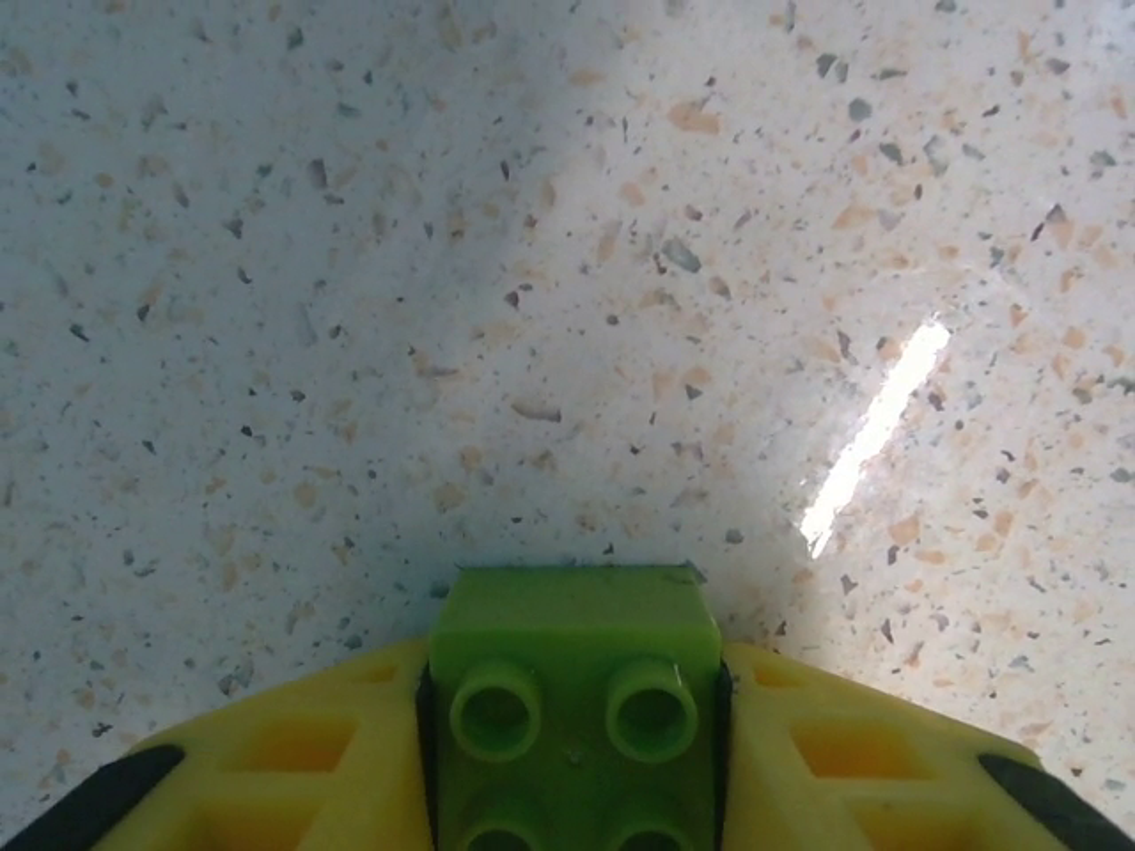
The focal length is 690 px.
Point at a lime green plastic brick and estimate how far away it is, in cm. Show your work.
Position in the image: (577, 672)
Endpoints: (435, 709), (713, 709)
Apparent size = 713 - 435 = 278 px
True size: about 3.1 cm
Depth = focal length * true size / apparent size = 690 * 3.1 / 278 = 7.7 cm
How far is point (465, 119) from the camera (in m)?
0.08
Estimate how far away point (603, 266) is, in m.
0.09
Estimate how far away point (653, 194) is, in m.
0.09
